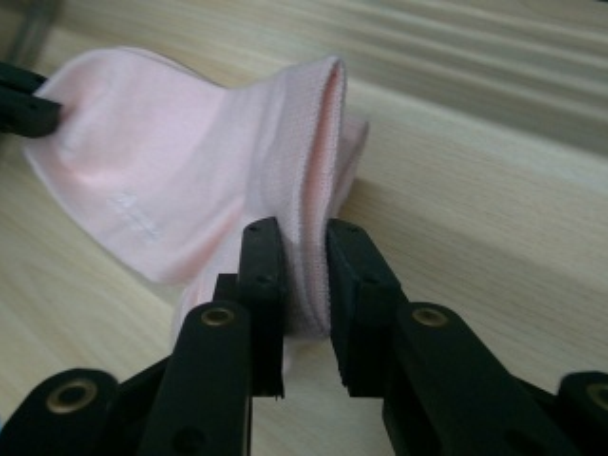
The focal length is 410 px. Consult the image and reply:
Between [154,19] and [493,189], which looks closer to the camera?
[493,189]

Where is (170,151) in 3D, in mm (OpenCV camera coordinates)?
(-56, -32, 167)

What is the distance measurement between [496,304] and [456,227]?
0.026m

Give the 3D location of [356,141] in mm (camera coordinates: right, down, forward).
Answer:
(15, -26, 125)

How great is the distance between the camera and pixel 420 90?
0.147 metres

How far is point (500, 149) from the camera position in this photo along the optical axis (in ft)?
0.450

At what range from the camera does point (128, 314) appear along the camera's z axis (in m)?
0.166

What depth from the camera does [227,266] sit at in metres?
0.128

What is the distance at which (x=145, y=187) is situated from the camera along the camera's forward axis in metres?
0.168

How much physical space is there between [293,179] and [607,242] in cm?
9.2

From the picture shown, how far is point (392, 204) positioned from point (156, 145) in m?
0.099

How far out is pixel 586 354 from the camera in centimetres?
12.2

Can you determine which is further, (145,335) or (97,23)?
(97,23)

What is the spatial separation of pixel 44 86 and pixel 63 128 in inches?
0.78

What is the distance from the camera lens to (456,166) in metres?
0.140

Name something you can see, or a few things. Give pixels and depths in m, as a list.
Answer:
- pink sock (177, 181): 0.164 m

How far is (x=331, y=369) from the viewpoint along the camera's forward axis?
14.0 cm

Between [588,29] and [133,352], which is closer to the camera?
[588,29]
